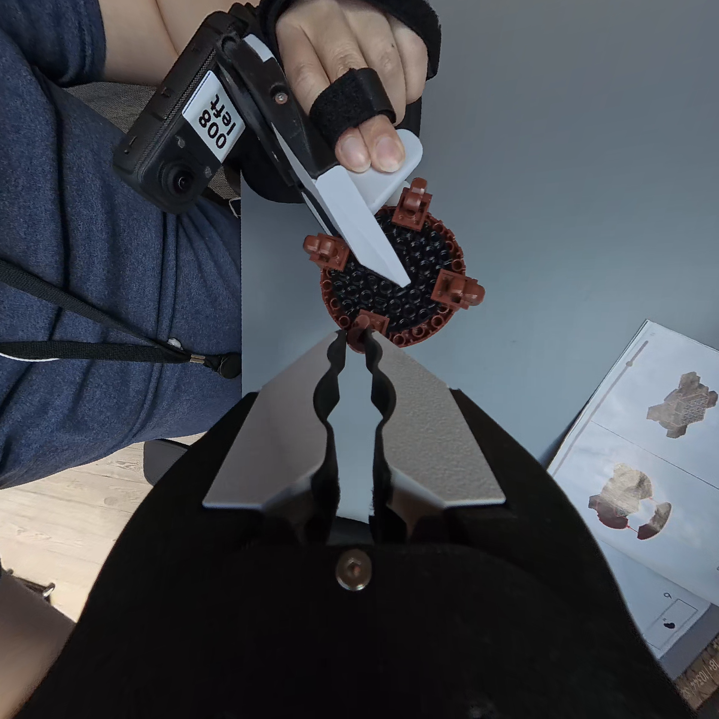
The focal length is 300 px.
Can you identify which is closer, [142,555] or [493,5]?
[142,555]

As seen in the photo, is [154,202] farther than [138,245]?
No

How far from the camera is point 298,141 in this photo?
0.446 ft

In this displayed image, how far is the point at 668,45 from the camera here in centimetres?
23.0

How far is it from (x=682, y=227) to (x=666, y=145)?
0.065 metres

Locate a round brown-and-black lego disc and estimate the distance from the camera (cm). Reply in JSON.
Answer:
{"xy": [408, 306], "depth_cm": 15.6}

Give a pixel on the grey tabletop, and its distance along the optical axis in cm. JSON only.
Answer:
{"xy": [545, 194], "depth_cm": 26.3}

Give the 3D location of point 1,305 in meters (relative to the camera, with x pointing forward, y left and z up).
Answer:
(0.215, 0.255, 0.039)

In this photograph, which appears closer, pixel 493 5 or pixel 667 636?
pixel 493 5

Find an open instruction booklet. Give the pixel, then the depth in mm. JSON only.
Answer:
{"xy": [642, 486], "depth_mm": 264}

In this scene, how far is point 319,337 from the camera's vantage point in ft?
1.091

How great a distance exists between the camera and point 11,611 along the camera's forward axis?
0.638 ft

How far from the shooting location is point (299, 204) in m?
0.319

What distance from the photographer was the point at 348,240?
0.492ft

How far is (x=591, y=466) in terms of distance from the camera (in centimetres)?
27.2

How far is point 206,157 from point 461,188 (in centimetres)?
21.2

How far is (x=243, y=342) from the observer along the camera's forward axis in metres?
0.357

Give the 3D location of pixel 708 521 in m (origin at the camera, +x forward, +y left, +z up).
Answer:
(0.254, -0.294, -0.137)

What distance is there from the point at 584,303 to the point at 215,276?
36.7 centimetres

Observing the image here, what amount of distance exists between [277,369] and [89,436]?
177mm
